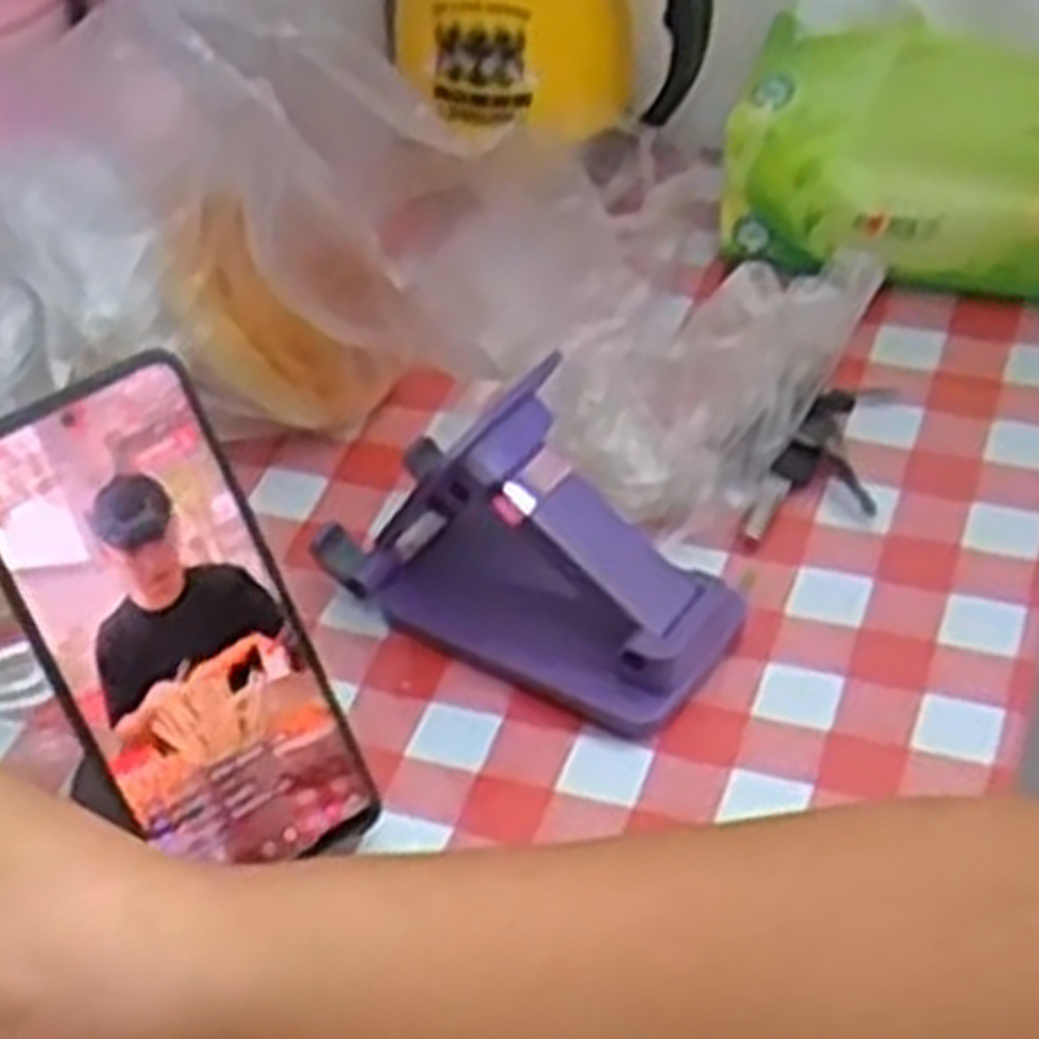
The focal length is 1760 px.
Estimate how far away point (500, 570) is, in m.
0.574
